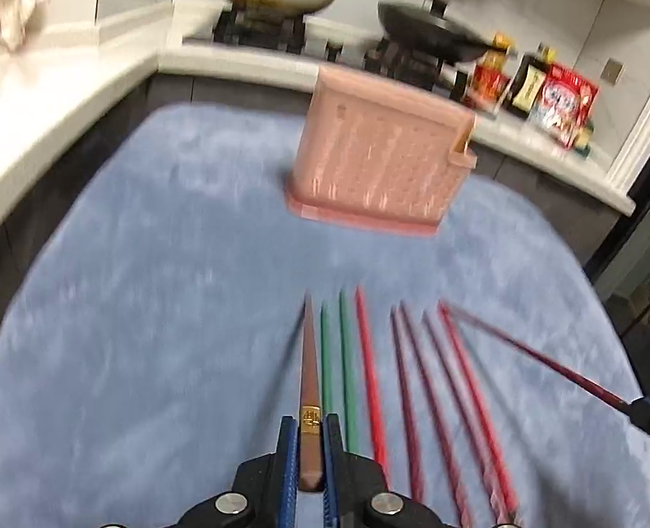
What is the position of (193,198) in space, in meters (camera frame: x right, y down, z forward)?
(-0.132, -0.069, 0.382)

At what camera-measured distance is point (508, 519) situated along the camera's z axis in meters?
0.21

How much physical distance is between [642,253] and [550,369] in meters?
2.28

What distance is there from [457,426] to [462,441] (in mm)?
13

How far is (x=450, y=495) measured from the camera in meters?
0.22

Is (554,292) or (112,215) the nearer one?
(112,215)

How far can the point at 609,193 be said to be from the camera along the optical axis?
2.986 feet

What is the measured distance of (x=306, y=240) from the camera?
14.95 inches

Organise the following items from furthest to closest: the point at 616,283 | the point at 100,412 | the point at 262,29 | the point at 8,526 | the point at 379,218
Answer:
1. the point at 616,283
2. the point at 262,29
3. the point at 379,218
4. the point at 100,412
5. the point at 8,526

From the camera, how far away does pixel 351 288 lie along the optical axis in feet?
1.14

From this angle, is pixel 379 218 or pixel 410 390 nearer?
pixel 410 390

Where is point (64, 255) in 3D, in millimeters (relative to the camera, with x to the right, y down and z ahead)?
(-219, -15, 282)

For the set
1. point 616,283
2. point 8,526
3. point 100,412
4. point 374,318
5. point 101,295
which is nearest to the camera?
point 8,526

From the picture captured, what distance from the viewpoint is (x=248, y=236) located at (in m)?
0.36

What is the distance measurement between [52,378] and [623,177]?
1409 millimetres

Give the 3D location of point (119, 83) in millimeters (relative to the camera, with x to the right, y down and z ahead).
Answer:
(-302, -287, 496)

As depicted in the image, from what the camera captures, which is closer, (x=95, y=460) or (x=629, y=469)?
(x=95, y=460)

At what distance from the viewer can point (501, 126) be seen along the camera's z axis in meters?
0.88

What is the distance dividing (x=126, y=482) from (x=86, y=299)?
144mm

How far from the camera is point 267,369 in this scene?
260mm

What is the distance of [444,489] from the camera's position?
22.5 centimetres

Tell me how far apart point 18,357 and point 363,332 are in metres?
0.26

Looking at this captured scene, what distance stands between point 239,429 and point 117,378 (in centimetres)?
8.6
